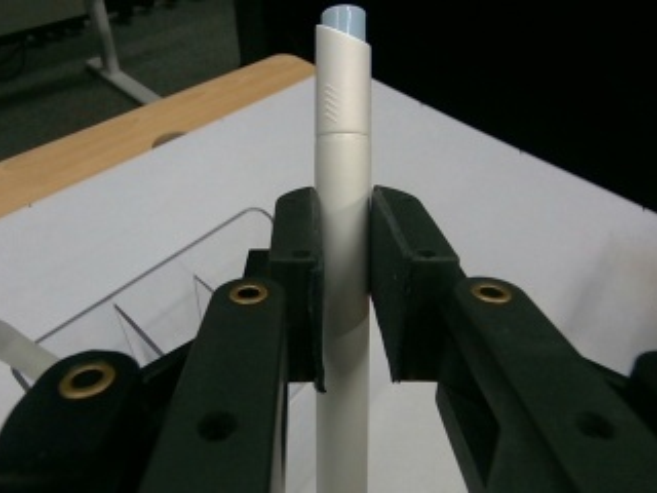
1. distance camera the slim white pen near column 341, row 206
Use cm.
9.4
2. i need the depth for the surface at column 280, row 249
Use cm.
8.1
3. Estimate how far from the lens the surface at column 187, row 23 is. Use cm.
214.6
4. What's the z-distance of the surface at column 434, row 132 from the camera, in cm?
49.1
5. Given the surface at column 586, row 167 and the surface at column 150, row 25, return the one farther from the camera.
surface at column 150, row 25
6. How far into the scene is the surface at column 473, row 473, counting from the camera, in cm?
7.1
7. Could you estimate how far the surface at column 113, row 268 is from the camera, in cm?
32.2
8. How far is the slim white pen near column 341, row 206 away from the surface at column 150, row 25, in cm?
241.5
